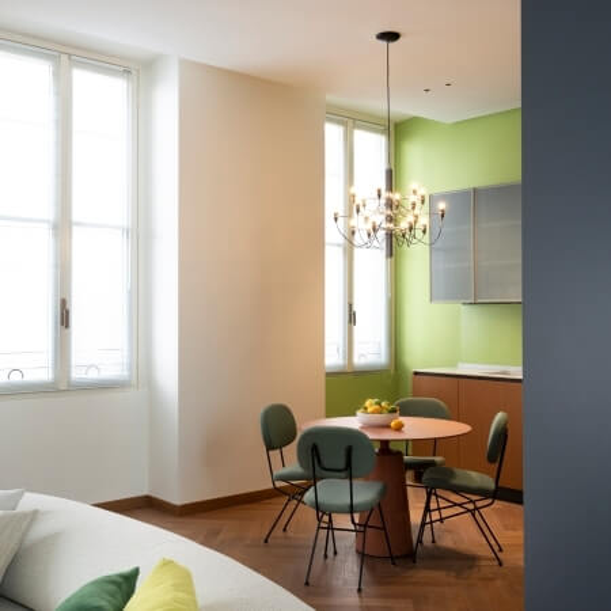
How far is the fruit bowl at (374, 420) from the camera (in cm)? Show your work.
Opposite edges: (356, 415), (398, 416)
Real span ~ 27.9 cm
Apparent span = sqrt((398 - 356)**2 + (416 - 415)**2) = 42 px
Focal length ~ 760 px
Distance = focal length * real span / apparent span = 760 * 27.9 / 42 = 504.9 cm
